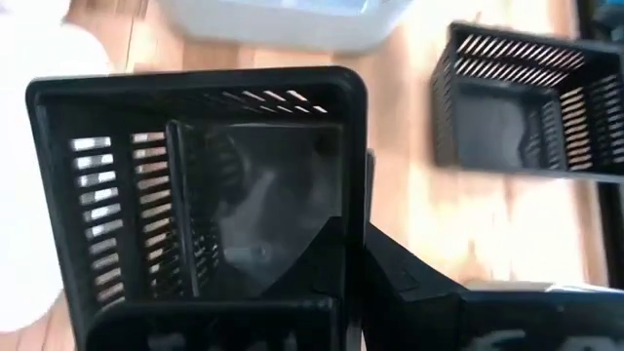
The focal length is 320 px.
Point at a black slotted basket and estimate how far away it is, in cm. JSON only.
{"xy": [527, 98], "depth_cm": 28.3}
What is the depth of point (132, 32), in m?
0.231
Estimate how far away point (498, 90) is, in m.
0.279
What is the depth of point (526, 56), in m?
0.251
